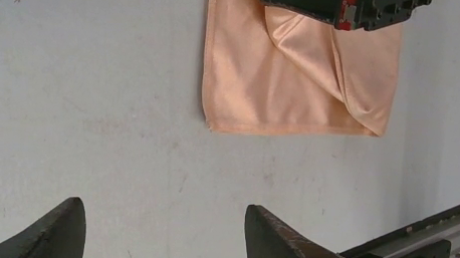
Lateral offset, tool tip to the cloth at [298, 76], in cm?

right by 12.1

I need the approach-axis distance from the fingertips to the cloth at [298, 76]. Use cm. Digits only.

22.4

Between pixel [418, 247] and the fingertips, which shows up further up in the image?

the fingertips

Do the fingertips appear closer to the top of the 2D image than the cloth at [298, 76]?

no

